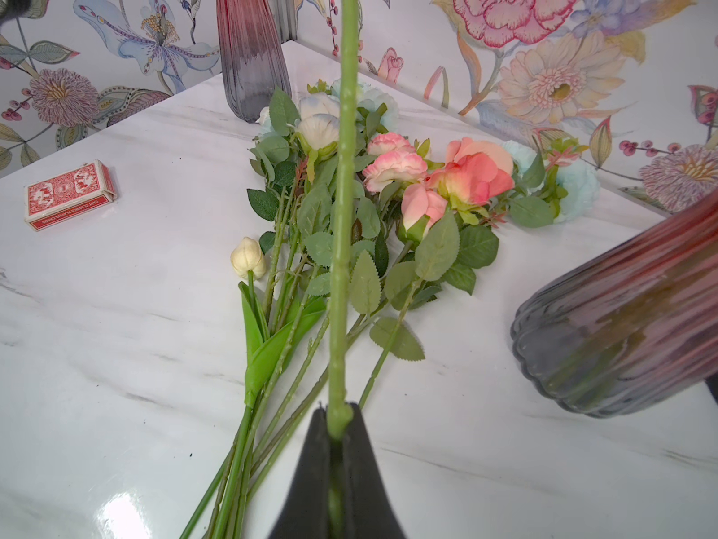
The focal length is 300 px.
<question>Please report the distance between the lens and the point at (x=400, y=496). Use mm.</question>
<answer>around 238 millimeters</answer>
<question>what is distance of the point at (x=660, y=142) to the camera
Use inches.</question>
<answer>around 16 inches</answer>
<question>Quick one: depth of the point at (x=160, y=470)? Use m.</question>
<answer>around 0.23 meters</answer>
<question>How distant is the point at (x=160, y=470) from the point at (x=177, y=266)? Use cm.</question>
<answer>around 18 centimeters</answer>
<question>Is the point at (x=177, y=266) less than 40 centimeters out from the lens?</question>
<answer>yes</answer>
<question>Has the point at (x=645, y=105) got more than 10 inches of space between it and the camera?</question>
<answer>yes</answer>
